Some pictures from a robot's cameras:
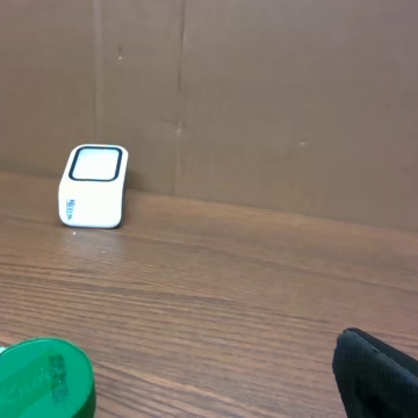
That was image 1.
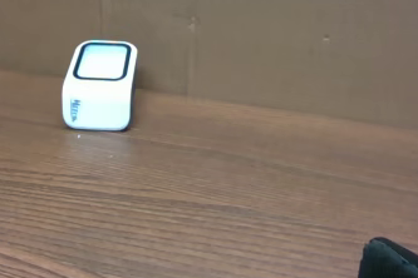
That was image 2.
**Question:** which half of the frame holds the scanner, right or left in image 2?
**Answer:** left

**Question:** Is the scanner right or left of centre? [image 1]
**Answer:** left

